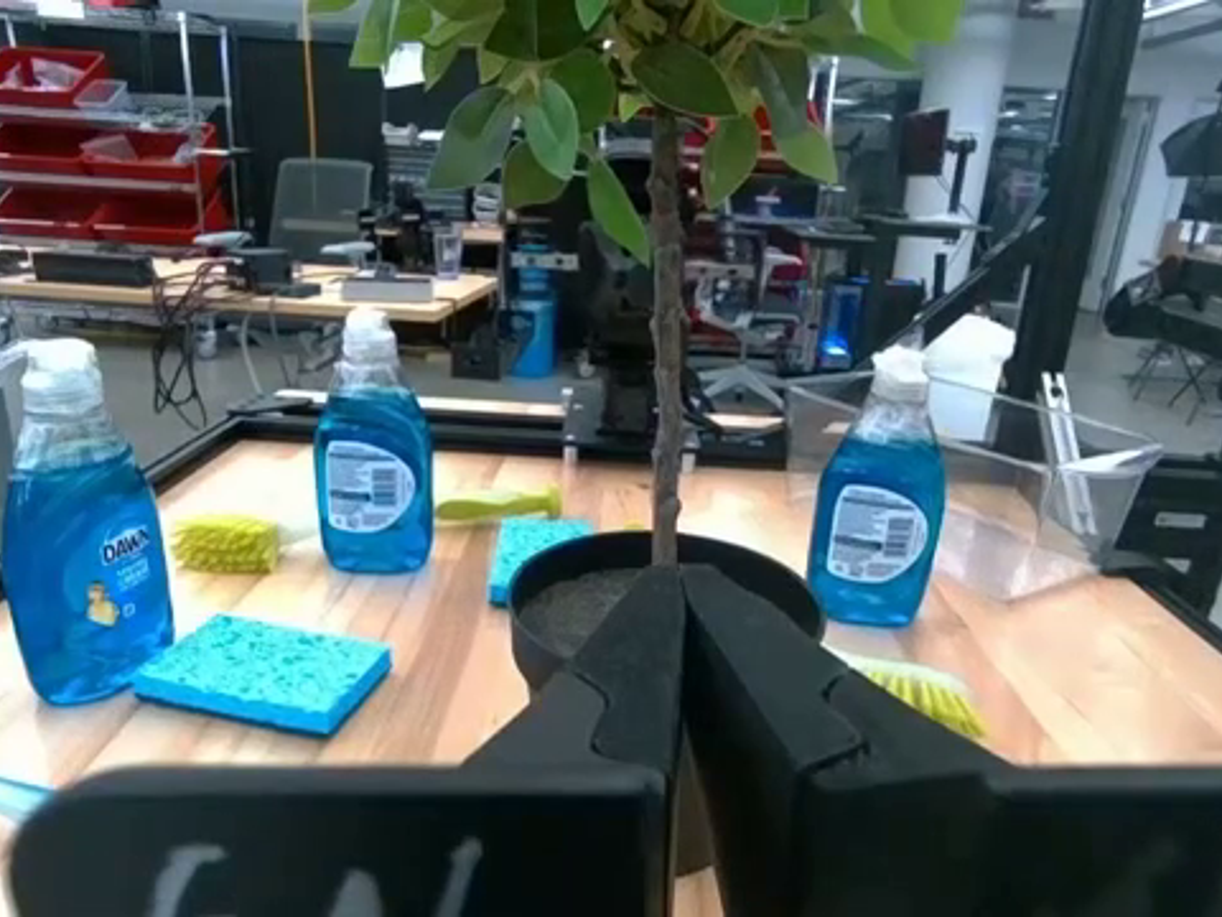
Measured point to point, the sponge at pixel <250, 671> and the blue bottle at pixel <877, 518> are 347 mm apart.
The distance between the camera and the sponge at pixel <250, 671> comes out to 395 mm.
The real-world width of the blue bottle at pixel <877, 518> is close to 69 mm.
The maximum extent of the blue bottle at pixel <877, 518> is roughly 165 mm.
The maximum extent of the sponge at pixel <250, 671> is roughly 107 mm.
